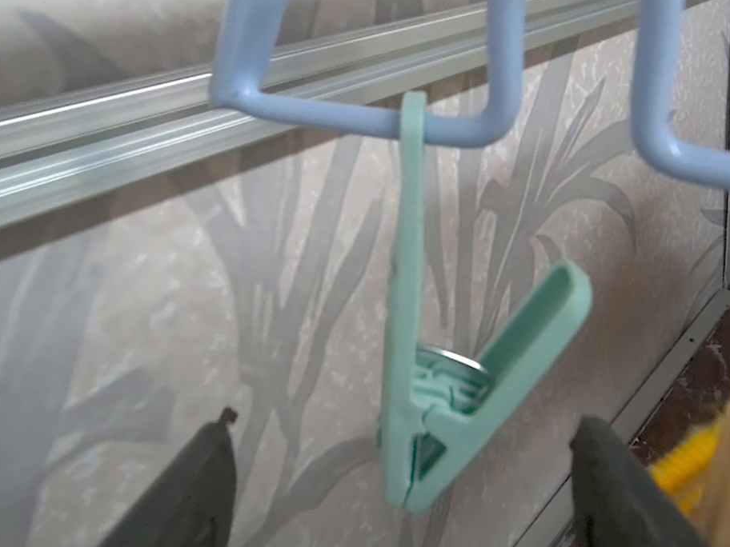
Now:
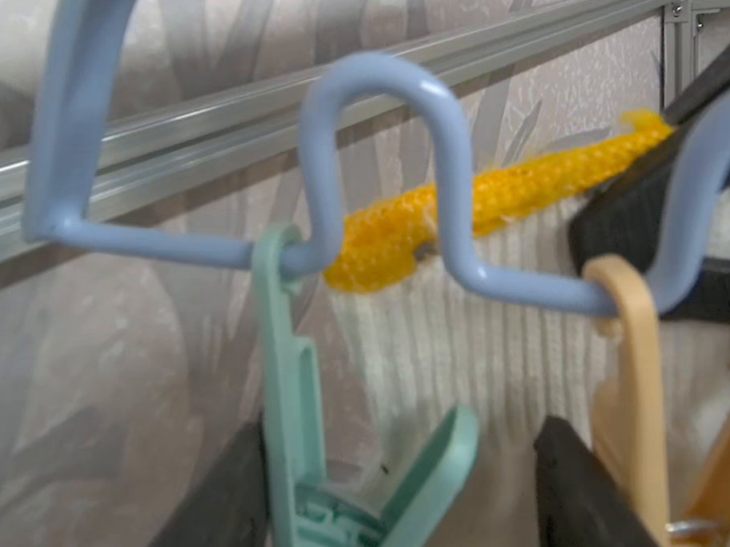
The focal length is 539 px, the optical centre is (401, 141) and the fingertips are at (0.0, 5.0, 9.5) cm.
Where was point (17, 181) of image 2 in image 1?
[75, 123]
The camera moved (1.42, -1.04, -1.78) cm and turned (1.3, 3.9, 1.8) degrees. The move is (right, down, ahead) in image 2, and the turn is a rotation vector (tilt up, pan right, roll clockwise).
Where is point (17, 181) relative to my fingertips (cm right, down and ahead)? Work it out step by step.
Same point in image 1: (75, 123)
Lens distortion: small, but non-square pixels can throw off triangulation
Depth: about 18.2 cm
Right of the camera = (x - centre x) * depth / focal length = (17 - 401) * 18.2 / 539 = -13.0 cm
Down from the camera = (y - centre y) * depth / focal length = (181 - 141) * 18.2 / 539 = 1.4 cm
From the fingertips = (right, down, depth) - fingertips = (-13.0, 1.4, 18.2) - (0.0, 5.0, 9.5) = (-13.0, -3.6, 8.7) cm
Would closing now pinch that exact spot? no
